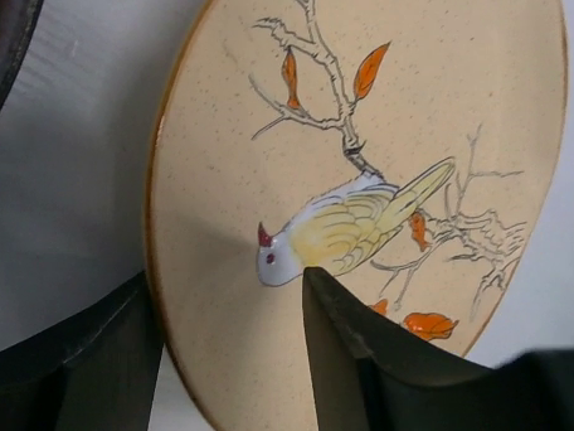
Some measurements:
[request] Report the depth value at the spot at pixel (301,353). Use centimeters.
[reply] 18.2 cm from the camera.
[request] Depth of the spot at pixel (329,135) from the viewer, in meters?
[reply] It's roughly 0.160 m from the lens.
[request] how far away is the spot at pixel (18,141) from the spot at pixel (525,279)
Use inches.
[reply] My estimate is 11.9 in.
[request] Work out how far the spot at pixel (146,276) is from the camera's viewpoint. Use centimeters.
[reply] Looks like 12.3 cm.
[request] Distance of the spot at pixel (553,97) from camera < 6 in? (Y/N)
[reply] N
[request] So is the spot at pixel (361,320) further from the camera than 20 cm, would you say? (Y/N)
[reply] N
